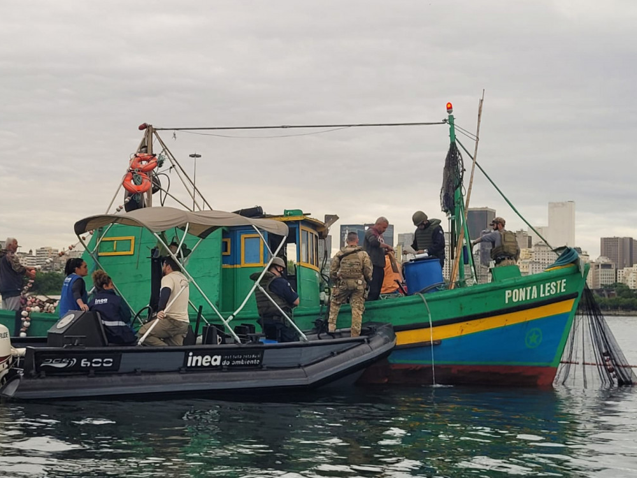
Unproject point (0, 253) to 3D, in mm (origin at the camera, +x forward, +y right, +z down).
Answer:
(15740, -6212, 280)

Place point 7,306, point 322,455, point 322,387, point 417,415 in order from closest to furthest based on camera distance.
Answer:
point 322,455 → point 417,415 → point 322,387 → point 7,306

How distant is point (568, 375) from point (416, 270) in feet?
13.5

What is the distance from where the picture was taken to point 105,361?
434 inches

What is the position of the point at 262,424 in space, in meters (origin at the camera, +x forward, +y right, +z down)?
(9.97, -0.69, 2.27)

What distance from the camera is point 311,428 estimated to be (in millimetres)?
9853

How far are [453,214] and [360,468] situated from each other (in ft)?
27.6

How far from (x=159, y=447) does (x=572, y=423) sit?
558 centimetres

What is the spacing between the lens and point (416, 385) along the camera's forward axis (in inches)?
561

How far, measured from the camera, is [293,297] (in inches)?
519

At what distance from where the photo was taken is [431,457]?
8.38 metres

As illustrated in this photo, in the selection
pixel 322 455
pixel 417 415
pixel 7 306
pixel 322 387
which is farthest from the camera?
pixel 7 306

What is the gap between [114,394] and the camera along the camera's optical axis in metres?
11.0

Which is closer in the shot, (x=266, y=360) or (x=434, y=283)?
(x=266, y=360)

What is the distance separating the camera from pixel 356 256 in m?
13.6

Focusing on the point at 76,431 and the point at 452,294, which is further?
the point at 452,294

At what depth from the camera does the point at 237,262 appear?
1521 cm

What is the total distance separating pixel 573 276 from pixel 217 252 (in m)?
6.32

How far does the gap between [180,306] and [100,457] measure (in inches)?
158

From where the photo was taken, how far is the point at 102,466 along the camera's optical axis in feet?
24.3

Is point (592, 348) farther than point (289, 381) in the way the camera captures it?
Yes

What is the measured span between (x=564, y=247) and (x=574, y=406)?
326 centimetres

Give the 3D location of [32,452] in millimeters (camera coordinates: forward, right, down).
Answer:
(7895, -2794, 2085)
